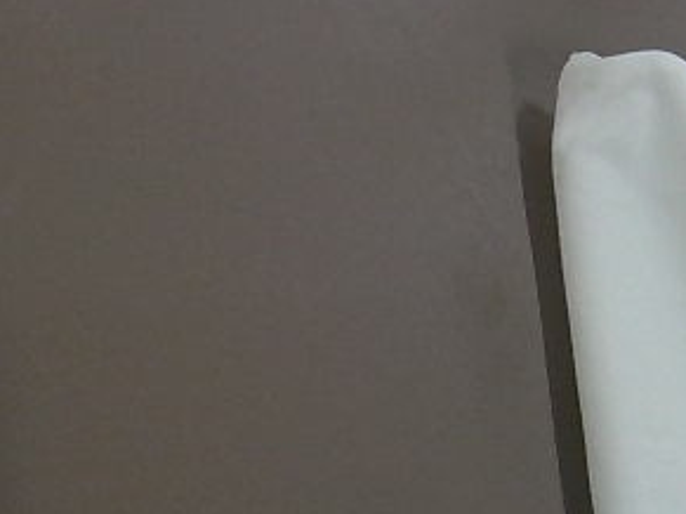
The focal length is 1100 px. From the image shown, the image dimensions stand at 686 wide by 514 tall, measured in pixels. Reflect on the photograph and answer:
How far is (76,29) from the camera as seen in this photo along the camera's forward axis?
0.330 m

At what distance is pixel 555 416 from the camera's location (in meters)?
0.335

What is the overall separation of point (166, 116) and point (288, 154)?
0.039 metres

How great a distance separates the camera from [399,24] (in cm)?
36.5

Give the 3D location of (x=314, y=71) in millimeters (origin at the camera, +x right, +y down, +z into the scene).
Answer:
(-9, -58, 349)

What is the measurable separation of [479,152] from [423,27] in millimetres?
47

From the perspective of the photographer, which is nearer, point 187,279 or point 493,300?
point 187,279

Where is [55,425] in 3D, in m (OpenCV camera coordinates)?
(-0.077, 0.045, 0.290)

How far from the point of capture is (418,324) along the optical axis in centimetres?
33.1

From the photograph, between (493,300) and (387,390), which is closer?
(387,390)

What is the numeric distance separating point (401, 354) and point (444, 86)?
9.4cm

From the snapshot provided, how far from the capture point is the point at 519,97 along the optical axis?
371mm

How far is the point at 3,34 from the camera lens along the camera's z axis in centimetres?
32.3

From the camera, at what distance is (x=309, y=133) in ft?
1.122

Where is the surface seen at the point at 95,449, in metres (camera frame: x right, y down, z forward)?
(-0.066, 0.051, 0.291)

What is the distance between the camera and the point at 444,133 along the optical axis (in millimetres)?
357

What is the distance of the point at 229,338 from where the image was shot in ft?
1.024

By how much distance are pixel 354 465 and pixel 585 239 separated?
105 mm

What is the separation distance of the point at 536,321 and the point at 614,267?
0.030 meters

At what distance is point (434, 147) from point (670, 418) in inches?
4.43
